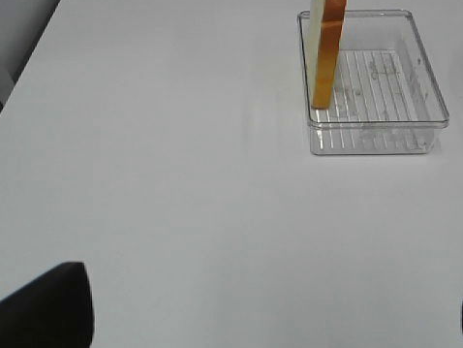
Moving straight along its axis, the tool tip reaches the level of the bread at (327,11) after 36 centimetres.
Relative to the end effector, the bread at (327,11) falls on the right.
